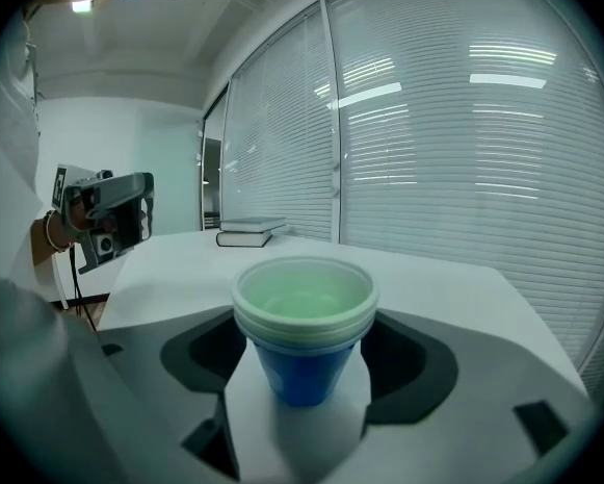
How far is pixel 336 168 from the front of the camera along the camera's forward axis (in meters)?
0.561

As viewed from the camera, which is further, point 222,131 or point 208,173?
point 208,173

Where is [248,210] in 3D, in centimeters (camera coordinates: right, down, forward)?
(-34.9, -20.2, 99.3)

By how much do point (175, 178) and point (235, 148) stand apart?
1.154 metres

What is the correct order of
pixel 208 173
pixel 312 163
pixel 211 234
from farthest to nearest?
pixel 208 173 → pixel 211 234 → pixel 312 163

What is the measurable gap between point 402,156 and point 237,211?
104.9cm

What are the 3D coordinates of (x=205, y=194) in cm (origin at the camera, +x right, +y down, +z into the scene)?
(-132.1, -63.1, 188.8)

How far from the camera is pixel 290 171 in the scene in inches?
28.28

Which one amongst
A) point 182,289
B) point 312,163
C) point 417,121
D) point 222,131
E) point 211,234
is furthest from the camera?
point 222,131

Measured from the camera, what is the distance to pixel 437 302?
0.645ft

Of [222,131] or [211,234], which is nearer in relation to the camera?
[211,234]

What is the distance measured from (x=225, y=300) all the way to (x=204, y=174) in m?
2.157

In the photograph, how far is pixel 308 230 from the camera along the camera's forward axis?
27.76 inches

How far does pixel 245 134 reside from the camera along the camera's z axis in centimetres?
92.1

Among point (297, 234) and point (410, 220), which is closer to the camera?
point (410, 220)

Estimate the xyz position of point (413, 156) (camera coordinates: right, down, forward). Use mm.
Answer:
(349, -259, 389)

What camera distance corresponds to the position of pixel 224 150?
3.741ft

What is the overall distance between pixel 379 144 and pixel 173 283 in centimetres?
69.1

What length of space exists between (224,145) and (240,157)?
36.3 centimetres

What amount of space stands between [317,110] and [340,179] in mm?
349

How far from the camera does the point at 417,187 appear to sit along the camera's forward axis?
40.4 cm

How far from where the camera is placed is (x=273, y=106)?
721 millimetres

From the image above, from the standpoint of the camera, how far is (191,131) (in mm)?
1498
